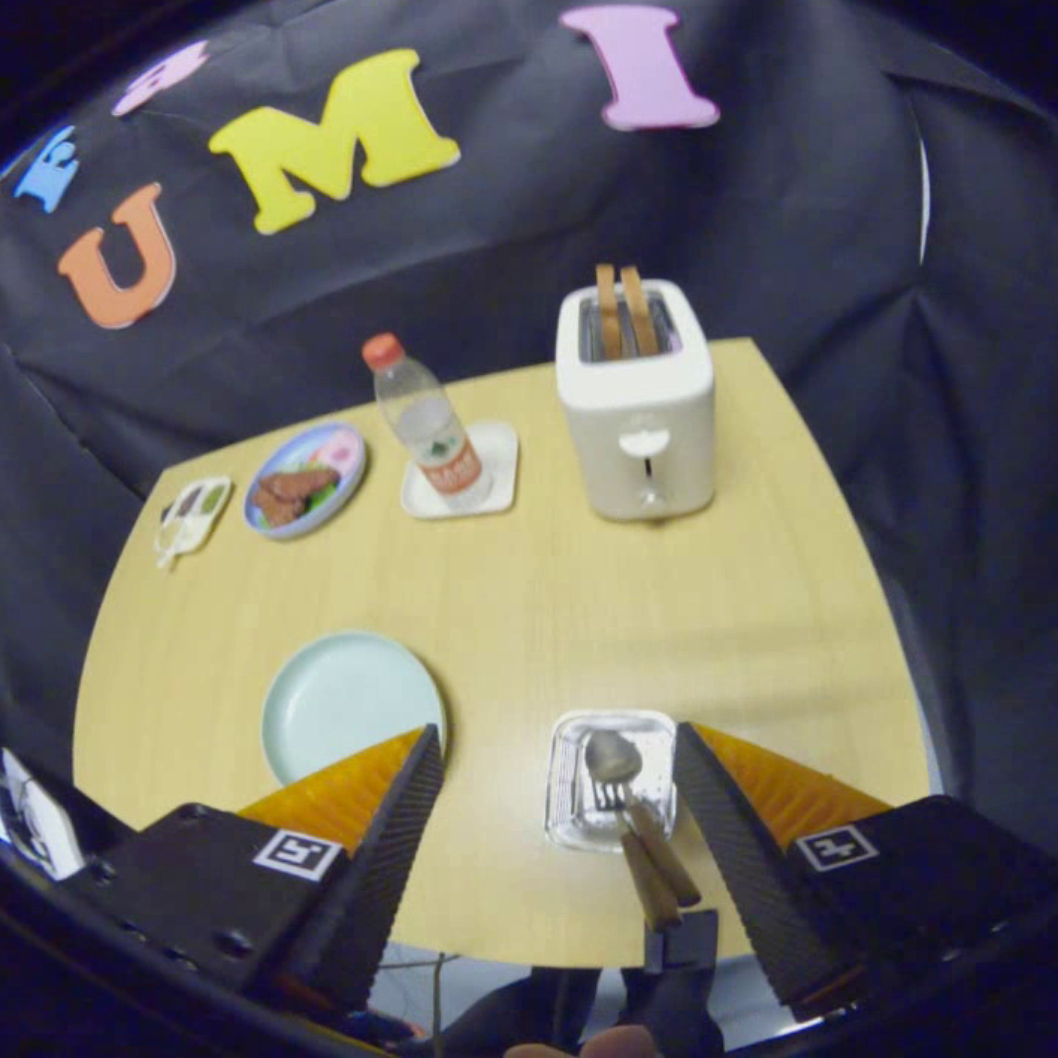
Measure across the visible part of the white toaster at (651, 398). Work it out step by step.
True size ≈ 11.2 cm
Opposite edges: (564, 410), (713, 391)
Size in the image = √((713 - 564)² + (410 - 391)²) = 150 px
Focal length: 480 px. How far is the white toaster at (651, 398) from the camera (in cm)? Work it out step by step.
Distance = focal length · true size / size in the image = 480 · 11.2 / 150 = 35.8 cm
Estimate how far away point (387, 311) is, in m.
0.649
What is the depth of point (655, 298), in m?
0.413
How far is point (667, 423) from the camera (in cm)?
34.5
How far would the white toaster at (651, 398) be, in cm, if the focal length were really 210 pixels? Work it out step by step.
Distance = focal length · true size / size in the image = 210 · 11.2 / 150 = 15.7 cm
